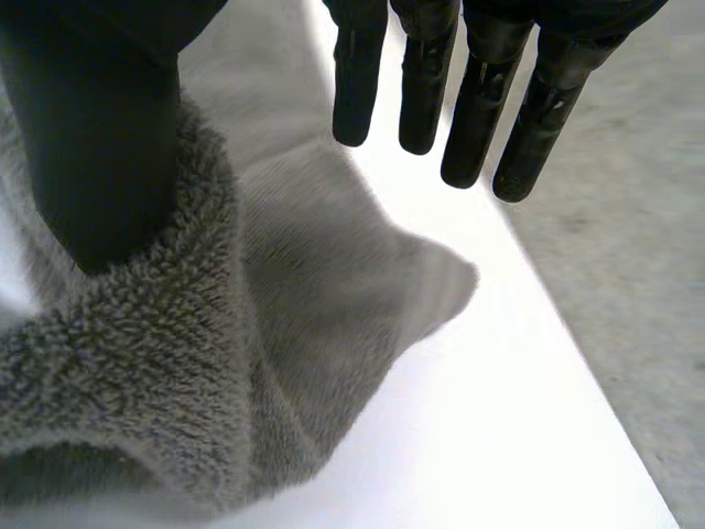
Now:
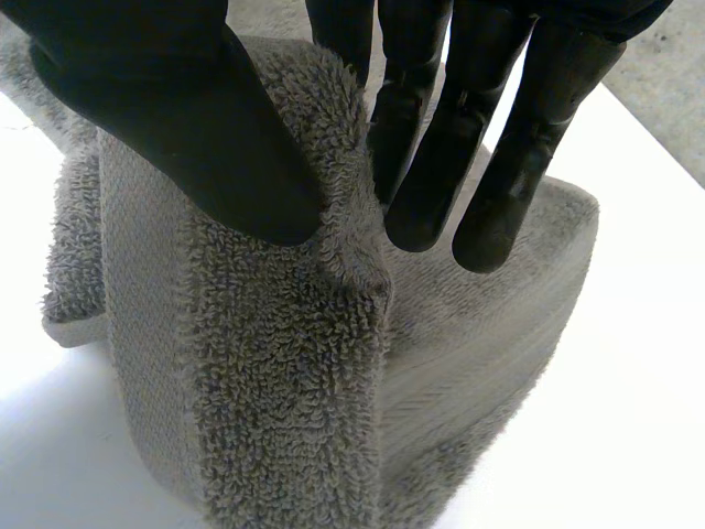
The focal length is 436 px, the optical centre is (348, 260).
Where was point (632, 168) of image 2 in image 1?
[531, 345]
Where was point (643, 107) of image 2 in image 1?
[555, 280]
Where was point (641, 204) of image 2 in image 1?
[531, 389]
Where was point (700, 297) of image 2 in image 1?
[570, 513]
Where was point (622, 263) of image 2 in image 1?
[494, 463]
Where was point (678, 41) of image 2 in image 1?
[593, 228]
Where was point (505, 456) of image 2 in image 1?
out of view
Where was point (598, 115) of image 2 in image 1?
[509, 279]
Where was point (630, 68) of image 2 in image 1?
[548, 240]
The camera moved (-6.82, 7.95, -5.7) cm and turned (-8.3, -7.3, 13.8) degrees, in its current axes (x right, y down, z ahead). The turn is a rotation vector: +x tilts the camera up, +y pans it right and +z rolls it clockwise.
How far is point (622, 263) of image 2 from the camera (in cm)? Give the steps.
In image 1: (494, 463)
Lens distortion: small
Corrected for the turn = (494, 463) rotated by (8.3, 7.3, -13.8) degrees = (587, 354)
Parallax in y = 354 - 263 = 91 px
Pixels from centre = 354 - 260 = 94 px
Depth = (focal length * move down - pixels from centre * move ahead) / parallax = (436 * 7.95 - 94 * (-5.7)) / 91 = (3466.2 - (-535.8)) / 91 = 4002 / 91 = 44.0 cm
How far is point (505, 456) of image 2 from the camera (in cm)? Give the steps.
In image 1: out of view, so can't triangulate
Depth: about 31.2 cm
